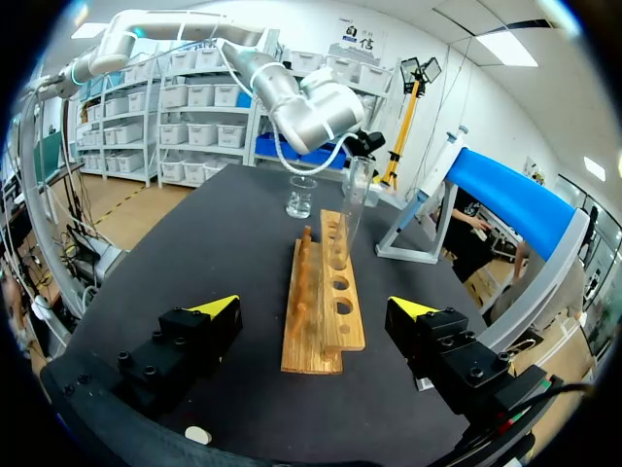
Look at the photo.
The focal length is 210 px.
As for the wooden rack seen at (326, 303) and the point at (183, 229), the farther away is the point at (183, 229).
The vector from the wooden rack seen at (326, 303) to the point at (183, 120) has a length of 287.6 cm.
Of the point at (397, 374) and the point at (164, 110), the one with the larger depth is the point at (164, 110).
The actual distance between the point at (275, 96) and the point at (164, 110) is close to 211.8 cm.
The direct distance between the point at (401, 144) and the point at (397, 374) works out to 189.7 cm.
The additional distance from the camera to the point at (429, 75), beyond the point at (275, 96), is 82.6 cm.
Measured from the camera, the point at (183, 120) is 197.6 cm away.
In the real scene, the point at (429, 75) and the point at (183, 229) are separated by 199.1 cm, point to point.
